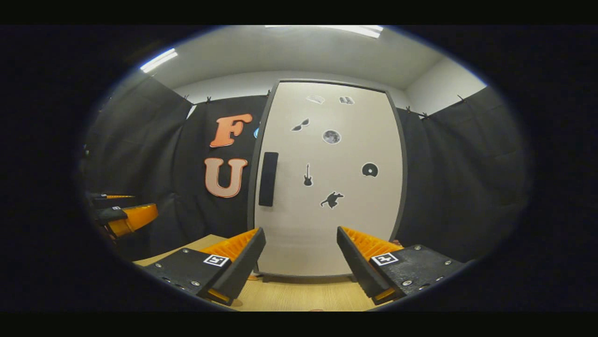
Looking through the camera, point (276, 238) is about 31.5 cm away.
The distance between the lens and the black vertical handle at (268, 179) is 31.1 cm.
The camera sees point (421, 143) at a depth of 87.8 cm.
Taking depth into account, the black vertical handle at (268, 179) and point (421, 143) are 121.2 cm apart.
